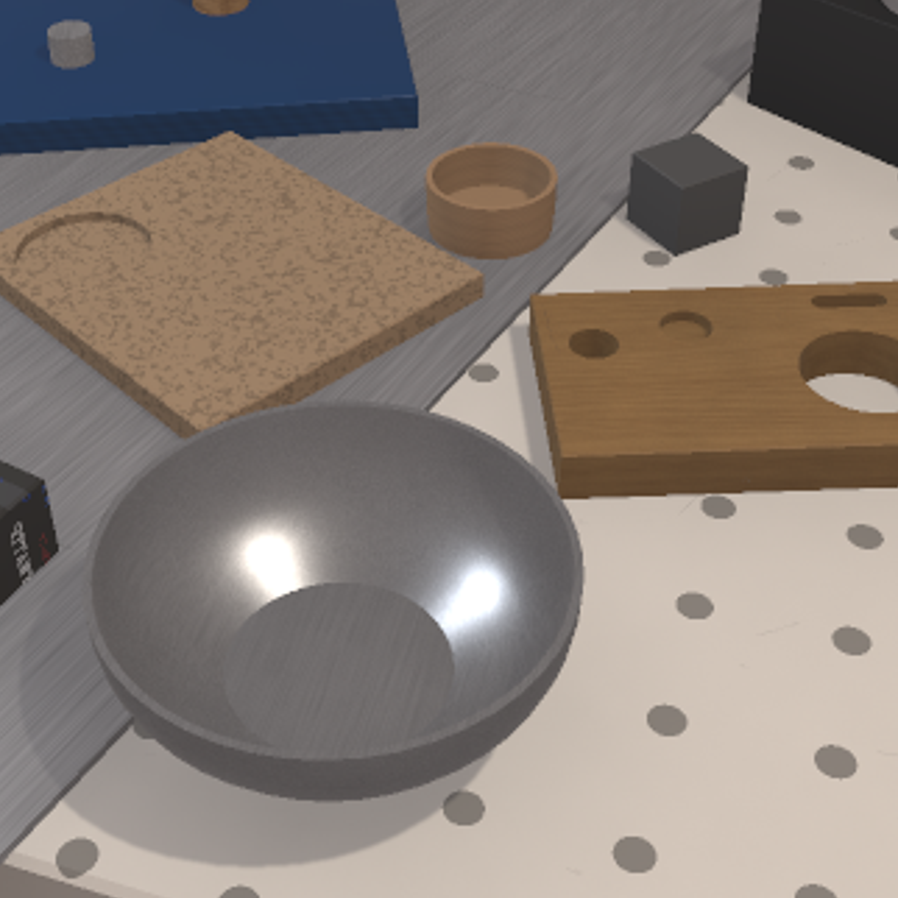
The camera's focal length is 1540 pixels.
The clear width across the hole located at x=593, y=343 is 0.013 meters.
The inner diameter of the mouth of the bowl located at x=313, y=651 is 0.098 meters.
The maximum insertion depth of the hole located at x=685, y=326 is 0.003 meters.
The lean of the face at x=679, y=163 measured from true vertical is 89°.
